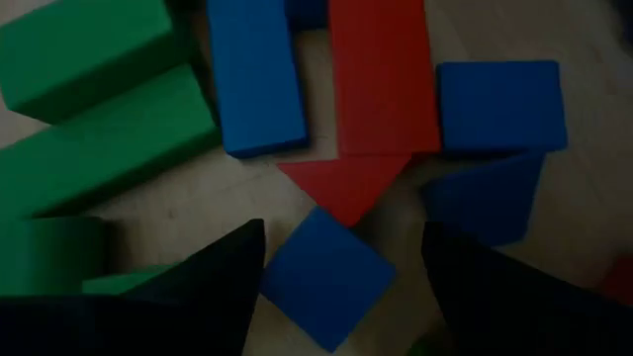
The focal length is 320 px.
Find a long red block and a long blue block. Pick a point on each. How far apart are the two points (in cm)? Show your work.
Long red block: pixel (383, 68), depth ≈ 9.7 cm
Long blue block: pixel (499, 95), depth ≈ 10.1 cm
Offset in the image plane ≈ 3.8 cm
Depth offset = 10.1 - 9.7 = 0.4 cm
Total distance = sqrt(offset in the image plane^2 + depth offset^2) = sqrt(3.8^2 + 0.4^2) = 3.8 cm
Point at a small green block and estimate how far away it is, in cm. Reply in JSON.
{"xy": [84, 47], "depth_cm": 10.2}
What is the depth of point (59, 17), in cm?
10.4
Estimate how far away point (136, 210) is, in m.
0.126
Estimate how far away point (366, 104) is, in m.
0.097
